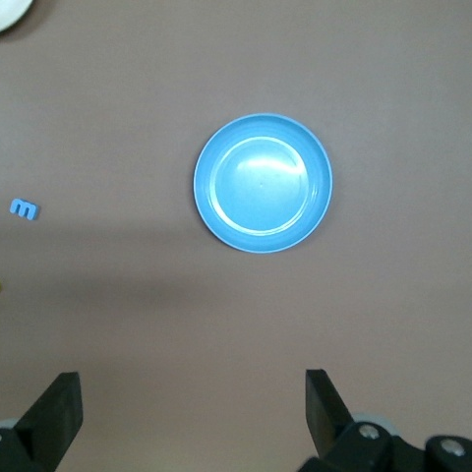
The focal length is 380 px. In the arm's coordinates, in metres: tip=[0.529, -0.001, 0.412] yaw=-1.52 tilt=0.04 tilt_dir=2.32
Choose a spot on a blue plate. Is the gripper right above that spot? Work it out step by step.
Blue plate: at (262, 179)
Spot straight below the gripper: (217, 238)
Gap right in the picture ≈ 0.065 m
Gap up in the picture ≈ 0.087 m
Picture right, in the arm's axes = (cos(yaw), sin(yaw)) = (cos(-1.52), sin(-1.52)) = (0.051, -0.999)
Picture up, in the arm's axes = (-sin(yaw), cos(yaw)) = (0.999, 0.051)
Move = gap right × picture right + gap up × picture up = 0.065 × (0.051, -0.999) + 0.087 × (0.999, 0.051) = (0.090, -0.060) m
Goal = tip + move = (0.529, -0.001) + (0.090, -0.060) = (0.619, -0.061) m
Length of the move = √(0.090² + (-0.060)²) = 0.108 m
Lined up (within 0.02 m)? 0.108 ≥ 0.02, so no
